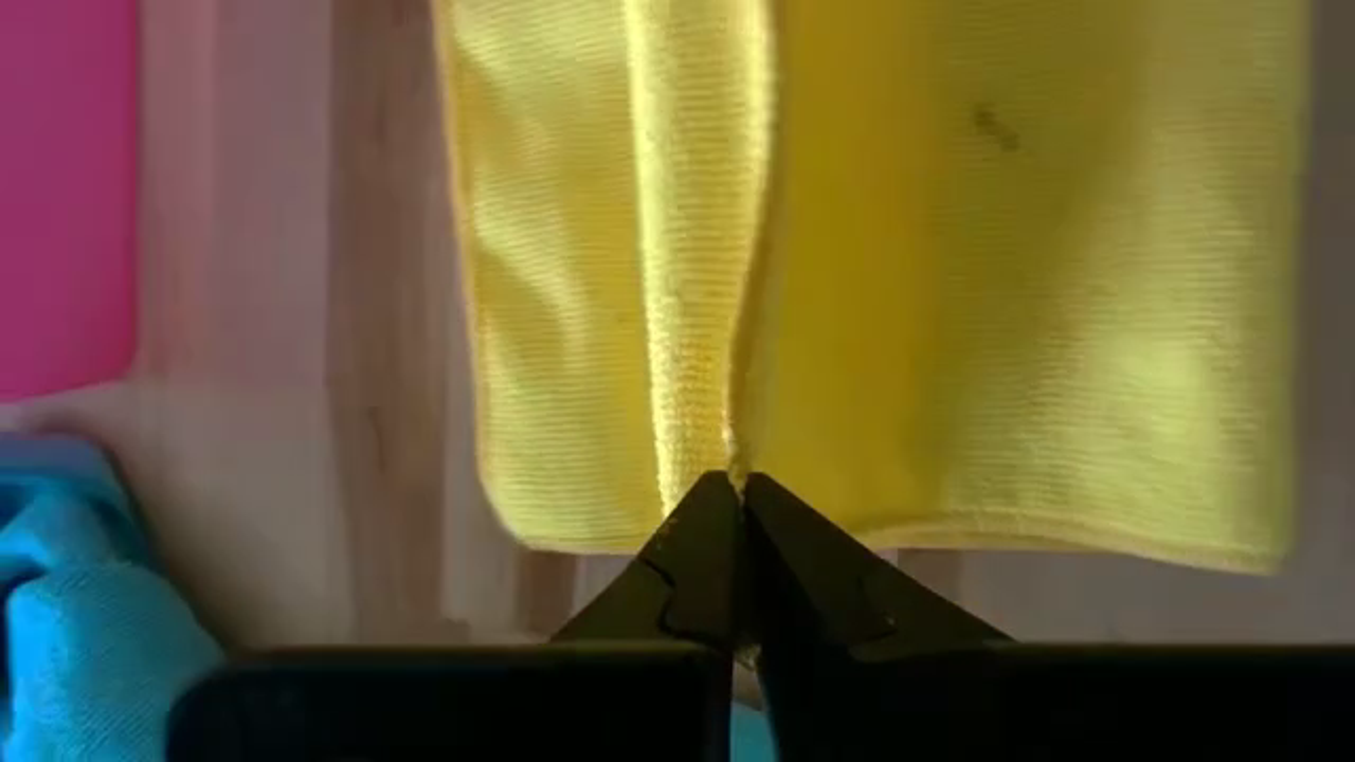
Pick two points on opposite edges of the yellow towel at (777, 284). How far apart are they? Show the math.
Actual size ≈ 18.7 cm
Endpoints: (468, 284), (1288, 284)
Apparent size = 1288 - 468 = 820 px
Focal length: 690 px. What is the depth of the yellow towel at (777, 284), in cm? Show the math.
Depth = focal length × actual size / apparent size = 690 × 18.7 / 820 = 15.7 cm
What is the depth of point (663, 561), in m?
0.074
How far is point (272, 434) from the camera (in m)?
0.218
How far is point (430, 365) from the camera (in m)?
0.201
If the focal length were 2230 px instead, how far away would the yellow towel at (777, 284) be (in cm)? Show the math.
Depth = focal length × actual size / apparent size = 2230 × 18.7 / 820 = 50.9 cm
